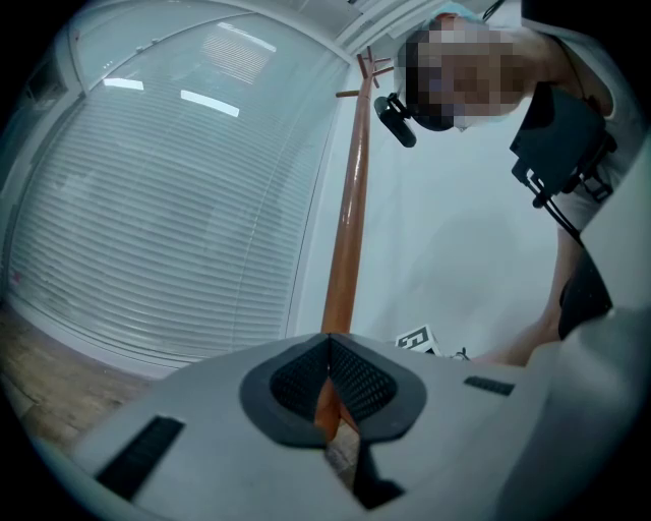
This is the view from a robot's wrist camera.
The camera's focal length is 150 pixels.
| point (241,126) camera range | 36.0 cm |
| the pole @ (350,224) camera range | 16.1 cm |
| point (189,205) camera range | 30.2 cm |
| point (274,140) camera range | 42.9 cm |
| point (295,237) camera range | 48.3 cm |
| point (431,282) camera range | 28.1 cm |
